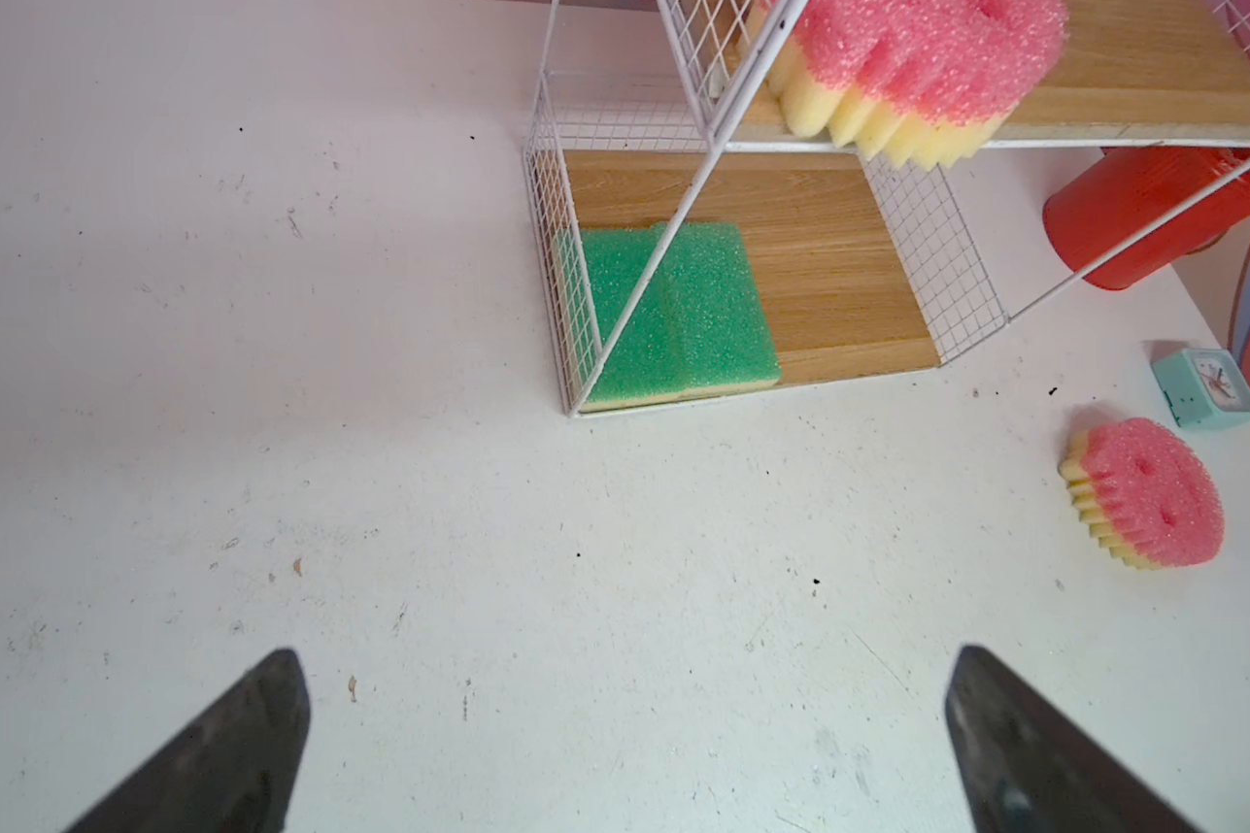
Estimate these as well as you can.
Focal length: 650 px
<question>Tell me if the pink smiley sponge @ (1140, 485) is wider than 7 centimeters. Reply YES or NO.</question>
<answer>YES</answer>
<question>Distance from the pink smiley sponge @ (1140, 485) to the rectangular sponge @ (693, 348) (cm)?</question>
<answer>33.8</answer>
